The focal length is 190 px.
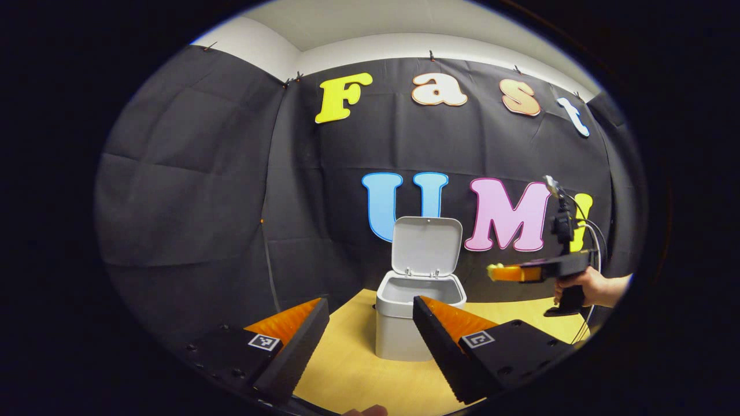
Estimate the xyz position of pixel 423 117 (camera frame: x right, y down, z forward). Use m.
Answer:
(0.217, -0.447, 0.639)

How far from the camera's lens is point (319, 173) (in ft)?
2.675

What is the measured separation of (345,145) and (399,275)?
629mm

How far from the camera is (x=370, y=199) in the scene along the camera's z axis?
2.459ft

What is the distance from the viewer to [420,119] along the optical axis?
0.645m

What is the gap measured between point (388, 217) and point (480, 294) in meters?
0.591

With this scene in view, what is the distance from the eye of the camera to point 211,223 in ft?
1.717

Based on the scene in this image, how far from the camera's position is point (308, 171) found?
31.96 inches

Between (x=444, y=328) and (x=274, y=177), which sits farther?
(x=274, y=177)

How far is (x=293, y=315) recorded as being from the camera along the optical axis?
0.101 m

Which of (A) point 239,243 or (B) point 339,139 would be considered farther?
(B) point 339,139

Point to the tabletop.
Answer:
(353, 370)

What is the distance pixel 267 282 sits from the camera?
730 millimetres

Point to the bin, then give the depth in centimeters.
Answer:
(398,331), 34.8 centimeters

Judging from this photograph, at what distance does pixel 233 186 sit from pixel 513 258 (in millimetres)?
1200

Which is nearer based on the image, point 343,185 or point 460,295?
point 460,295

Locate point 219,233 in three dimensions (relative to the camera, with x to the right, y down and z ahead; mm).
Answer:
(-602, 92, 553)

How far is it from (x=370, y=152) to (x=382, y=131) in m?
0.117

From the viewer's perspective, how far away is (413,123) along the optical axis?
25.88 inches
